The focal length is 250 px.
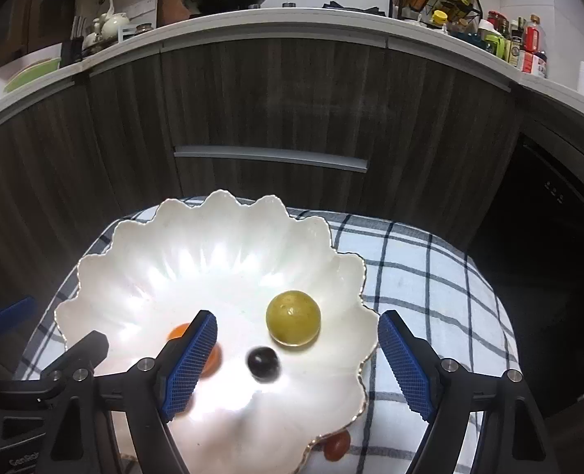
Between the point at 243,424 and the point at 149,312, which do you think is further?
the point at 149,312

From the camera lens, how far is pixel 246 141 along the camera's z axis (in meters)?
0.655

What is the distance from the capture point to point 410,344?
0.081 m

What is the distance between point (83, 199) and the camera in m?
0.701

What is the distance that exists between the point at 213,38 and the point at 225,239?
541 mm

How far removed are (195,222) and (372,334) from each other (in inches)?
8.65

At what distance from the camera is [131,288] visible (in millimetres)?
231

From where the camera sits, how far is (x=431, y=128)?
52.4cm

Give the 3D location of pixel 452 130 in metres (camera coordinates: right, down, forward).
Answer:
(0.408, -0.276, 0.509)

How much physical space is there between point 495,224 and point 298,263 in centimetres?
63.5

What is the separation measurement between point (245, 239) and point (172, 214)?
91 mm

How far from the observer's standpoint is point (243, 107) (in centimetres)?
58.9

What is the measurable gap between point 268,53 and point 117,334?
61.5cm

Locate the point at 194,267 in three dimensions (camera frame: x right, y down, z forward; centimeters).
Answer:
(-11.1, 3.5, 27.3)

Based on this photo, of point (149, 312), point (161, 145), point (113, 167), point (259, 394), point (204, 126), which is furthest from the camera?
point (113, 167)

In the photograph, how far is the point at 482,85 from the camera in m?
0.402

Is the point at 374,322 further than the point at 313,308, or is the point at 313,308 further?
the point at 313,308

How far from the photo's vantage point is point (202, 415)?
0.158m

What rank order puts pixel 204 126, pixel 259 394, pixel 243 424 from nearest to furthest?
pixel 243 424 → pixel 259 394 → pixel 204 126

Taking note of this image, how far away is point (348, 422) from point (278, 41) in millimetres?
662

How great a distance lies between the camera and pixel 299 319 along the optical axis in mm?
191

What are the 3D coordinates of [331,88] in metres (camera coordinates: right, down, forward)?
(0.092, -0.352, 0.522)
